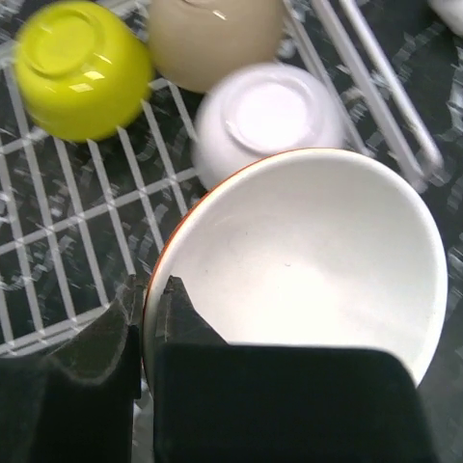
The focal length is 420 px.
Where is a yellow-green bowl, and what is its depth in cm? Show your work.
Location: (84, 69)
Edges: (26, 105), (133, 34)
Size in pixels = sqrt((133 - 26)^2 + (105 - 34)^2) = 128 px
Real size ≈ 9.9 cm
Depth = focal length * real size / size in pixels = 420 * 9.9 / 128 = 32.5 cm
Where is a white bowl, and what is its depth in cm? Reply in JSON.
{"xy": [303, 253], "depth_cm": 16.6}
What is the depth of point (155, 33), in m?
0.314
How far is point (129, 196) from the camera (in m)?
0.374
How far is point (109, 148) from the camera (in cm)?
38.8
